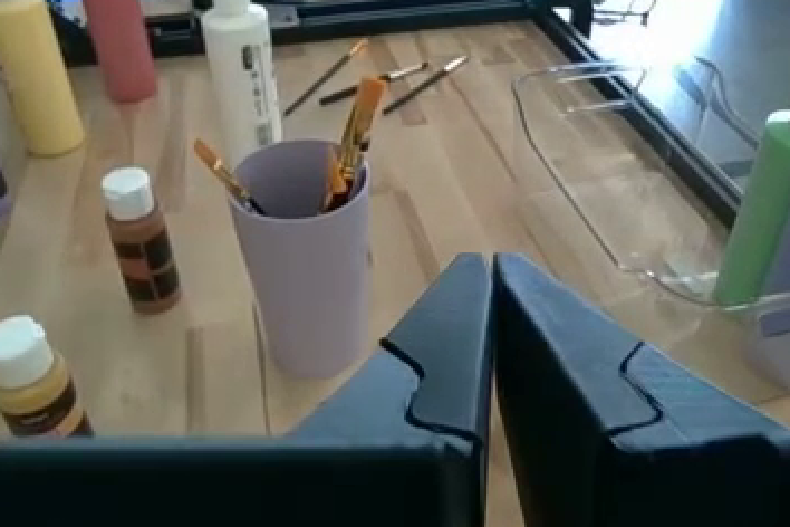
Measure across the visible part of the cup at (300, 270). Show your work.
Real size ≈ 14.2 cm
Endpoints: (300, 141), (300, 376)
Size in the image = 376 - 141 = 235 px
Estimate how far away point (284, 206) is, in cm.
42.0
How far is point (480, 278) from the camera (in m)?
0.10
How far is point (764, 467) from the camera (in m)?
0.04
